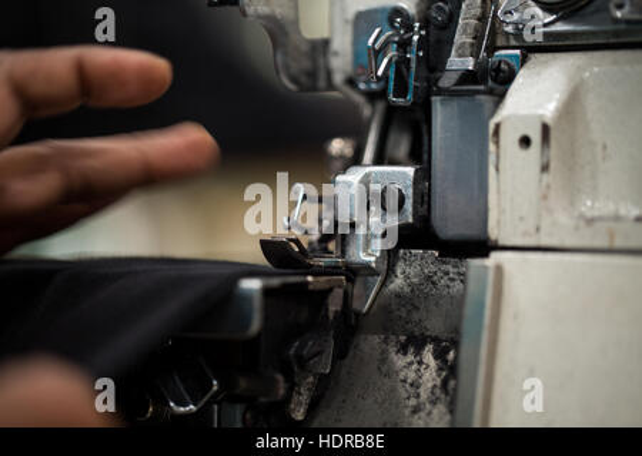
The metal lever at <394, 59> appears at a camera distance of 33.9cm.
